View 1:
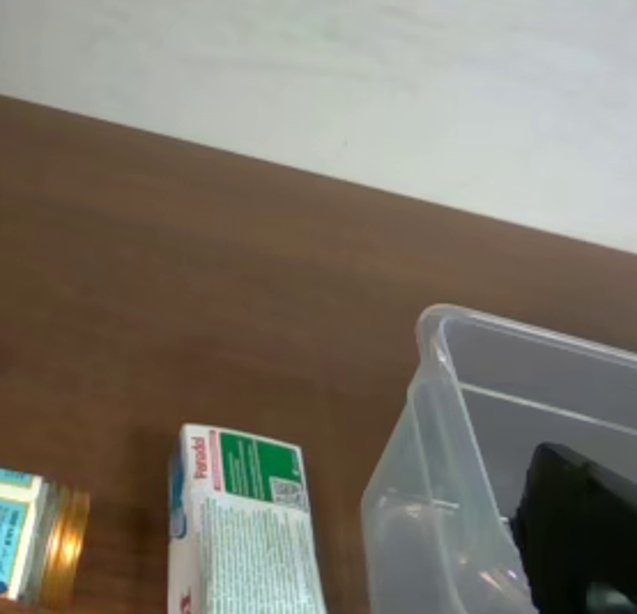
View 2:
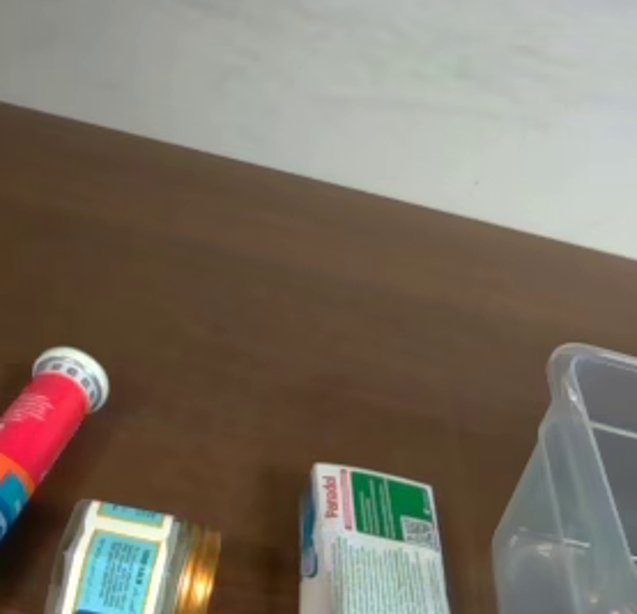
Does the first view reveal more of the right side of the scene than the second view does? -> Yes
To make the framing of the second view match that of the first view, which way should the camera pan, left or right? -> Right
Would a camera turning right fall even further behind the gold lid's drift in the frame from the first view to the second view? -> No
